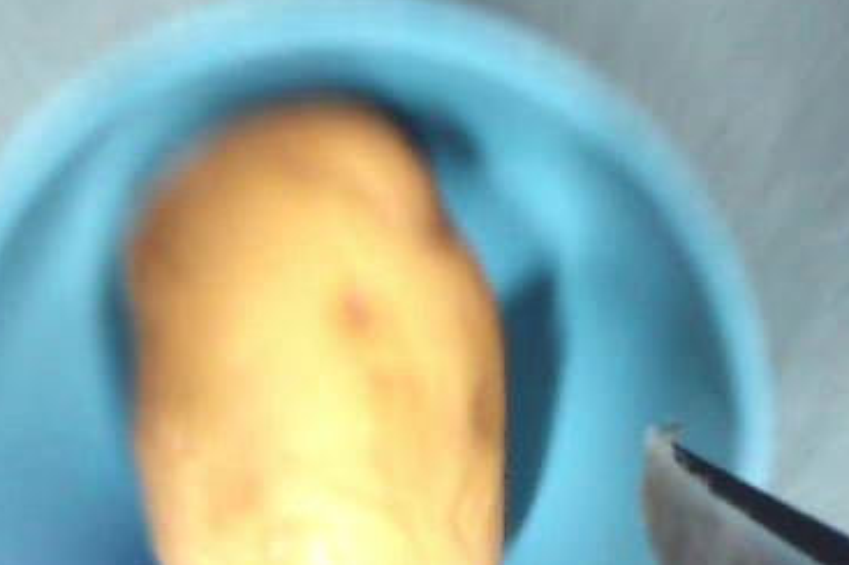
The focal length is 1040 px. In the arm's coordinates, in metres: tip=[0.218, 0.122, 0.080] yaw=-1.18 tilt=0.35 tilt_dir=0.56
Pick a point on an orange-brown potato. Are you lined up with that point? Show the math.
Orange-brown potato: pixel (320, 383)
Where the gripper would land: (304, 445)
Error right in the picture ≈ 0.002 m
Error up in the picture ≈ 0.008 m
Picture right, in the arm's axes = (cos(yaw), sin(yaw)) = (cos(-1.18), sin(-1.18)) = (0.381, -0.925)
Picture up, in the arm's axes = (-sin(yaw), cos(yaw)) = (0.925, 0.381)
Move = error right * picture right + error up * picture up = 0.002 * (0.381, -0.925) + 0.008 * (0.925, 0.381) = (0.008, 0.001) m
Goal = tip + move = (0.218, 0.122) + (0.008, 0.001) = (0.226, 0.123) m
Distance to move = sqrt(0.008^2 + 0.001^2) = 0.008 m
Lined up (within 0.02 m)? 0.008 < 0.02, so yes
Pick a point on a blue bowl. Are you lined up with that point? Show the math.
Blue bowl: pixel (17, 311)
Where the gripper would land: (304, 445)
Error right in the picture ≈ -0.049 m
Error up in the picture ≈ 0.016 m
Picture right, in the arm's axes = (cos(yaw), sin(yaw)) = (cos(-1.18), sin(-1.18)) = (0.381, -0.925)
Picture up, in the arm's axes = (-sin(yaw), cos(yaw)) = (0.925, 0.381)
Move = error right * picture right + error up * picture up = -0.049 * (0.381, -0.925) + 0.016 * (0.925, 0.381) = (-0.004, 0.051) m
Goal = tip + move = (0.218, 0.122) + (-0.004, 0.051) = (0.214, 0.173) m
Distance to move = sqrt((-0.004)^2 + 0.051^2) = 0.051 m
Lined up (within 0.02 m)? 0.051 >= 0.02, so no
